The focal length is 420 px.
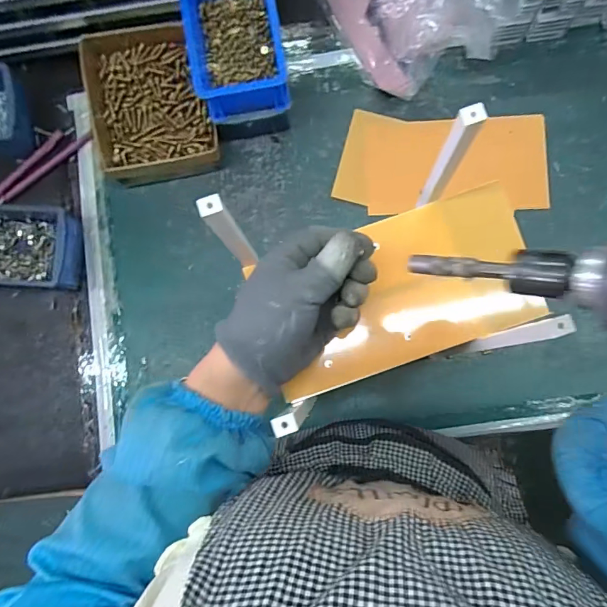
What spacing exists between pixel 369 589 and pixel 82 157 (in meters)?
0.609

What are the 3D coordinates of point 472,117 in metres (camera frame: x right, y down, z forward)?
(0.097, -0.105, 0.246)

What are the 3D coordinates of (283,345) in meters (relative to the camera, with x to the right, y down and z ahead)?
(-0.012, 0.029, 0.275)

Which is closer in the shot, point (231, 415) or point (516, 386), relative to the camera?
point (231, 415)

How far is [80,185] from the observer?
23.08 inches

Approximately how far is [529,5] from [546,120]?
128mm

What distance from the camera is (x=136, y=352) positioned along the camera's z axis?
0.539 m

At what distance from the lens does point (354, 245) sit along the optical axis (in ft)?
0.924

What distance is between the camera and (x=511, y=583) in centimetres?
18.9

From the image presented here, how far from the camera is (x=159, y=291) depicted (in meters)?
0.551

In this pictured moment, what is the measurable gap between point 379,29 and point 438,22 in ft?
0.327

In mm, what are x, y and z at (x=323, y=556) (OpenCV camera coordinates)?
(11, 128, 202)

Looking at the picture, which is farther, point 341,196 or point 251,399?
point 341,196

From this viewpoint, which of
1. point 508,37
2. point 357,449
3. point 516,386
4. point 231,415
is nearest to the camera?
point 231,415

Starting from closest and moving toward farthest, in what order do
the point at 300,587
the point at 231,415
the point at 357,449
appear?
1. the point at 300,587
2. the point at 231,415
3. the point at 357,449

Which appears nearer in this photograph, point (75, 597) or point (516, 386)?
point (75, 597)

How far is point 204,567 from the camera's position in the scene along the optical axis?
19.5cm

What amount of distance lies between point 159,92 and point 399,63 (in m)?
0.302

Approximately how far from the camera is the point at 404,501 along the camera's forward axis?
0.854 feet

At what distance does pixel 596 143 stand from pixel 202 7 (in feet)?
1.657

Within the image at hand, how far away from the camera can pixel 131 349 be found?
541 mm

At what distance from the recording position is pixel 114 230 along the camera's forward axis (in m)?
0.567

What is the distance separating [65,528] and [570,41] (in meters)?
0.761
